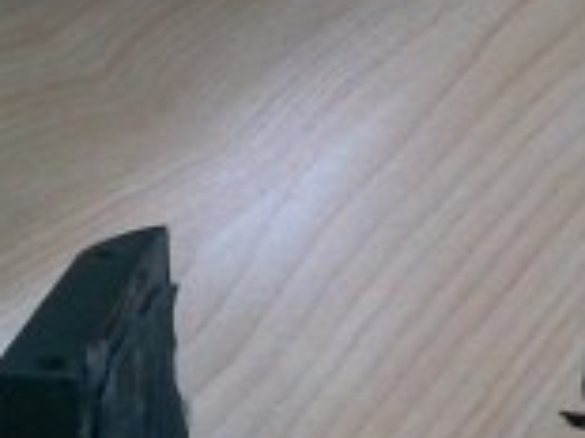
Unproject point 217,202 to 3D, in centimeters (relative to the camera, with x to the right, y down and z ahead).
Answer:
(-1.7, -0.3, 18.6)

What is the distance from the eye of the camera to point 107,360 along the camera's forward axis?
79 mm

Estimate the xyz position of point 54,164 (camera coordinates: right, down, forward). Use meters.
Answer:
(-0.051, -0.011, 0.178)

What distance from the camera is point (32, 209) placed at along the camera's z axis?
17.2cm

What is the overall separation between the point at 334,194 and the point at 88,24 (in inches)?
2.80

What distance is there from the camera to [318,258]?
18.6 cm

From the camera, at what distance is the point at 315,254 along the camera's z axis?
0.612ft

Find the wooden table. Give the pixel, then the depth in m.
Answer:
(447,69), 0.228 m

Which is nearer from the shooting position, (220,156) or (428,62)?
(220,156)

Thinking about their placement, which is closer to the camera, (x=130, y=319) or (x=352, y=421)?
(x=130, y=319)

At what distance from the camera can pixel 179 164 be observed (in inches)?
7.40

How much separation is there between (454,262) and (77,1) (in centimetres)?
11.0

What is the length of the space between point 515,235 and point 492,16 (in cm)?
7.4

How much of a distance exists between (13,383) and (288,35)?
16.1 centimetres

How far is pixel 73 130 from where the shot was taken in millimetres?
184

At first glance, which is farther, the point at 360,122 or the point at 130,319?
the point at 360,122

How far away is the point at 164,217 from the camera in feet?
0.590

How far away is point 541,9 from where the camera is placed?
0.253 meters
